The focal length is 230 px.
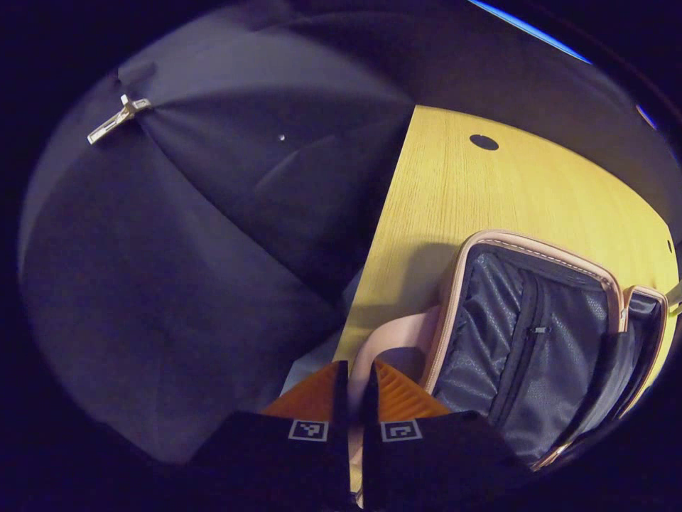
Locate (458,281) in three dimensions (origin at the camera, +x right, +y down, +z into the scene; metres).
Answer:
(0.079, 0.020, 0.138)

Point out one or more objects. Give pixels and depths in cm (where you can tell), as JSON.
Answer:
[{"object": "black cloth wall", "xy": [187, 249], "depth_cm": 28.8}, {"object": "pale yellow wooden table", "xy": [471, 192], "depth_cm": 26.0}, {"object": "small blush-pink hard-shell suitcase", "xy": [542, 334]}]

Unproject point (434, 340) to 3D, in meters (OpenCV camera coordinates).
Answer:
(0.061, 0.064, 0.131)

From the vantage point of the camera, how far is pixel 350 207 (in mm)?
537

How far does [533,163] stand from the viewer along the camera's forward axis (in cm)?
25.8

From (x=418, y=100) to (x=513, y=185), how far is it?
315 millimetres

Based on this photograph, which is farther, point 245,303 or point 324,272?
point 324,272

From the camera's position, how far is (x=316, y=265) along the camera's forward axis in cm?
54.5

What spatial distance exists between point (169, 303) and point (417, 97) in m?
0.657

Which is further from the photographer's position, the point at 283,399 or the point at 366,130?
the point at 366,130

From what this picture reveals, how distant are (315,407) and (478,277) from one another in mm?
145

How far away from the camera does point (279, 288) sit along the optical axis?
0.444m

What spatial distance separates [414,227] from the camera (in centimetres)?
25.4

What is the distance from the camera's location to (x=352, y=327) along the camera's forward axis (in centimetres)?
21.2

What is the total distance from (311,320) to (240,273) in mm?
262

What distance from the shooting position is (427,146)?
1.048 feet

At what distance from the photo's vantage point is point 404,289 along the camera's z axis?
0.221 metres

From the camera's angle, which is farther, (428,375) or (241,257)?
(241,257)
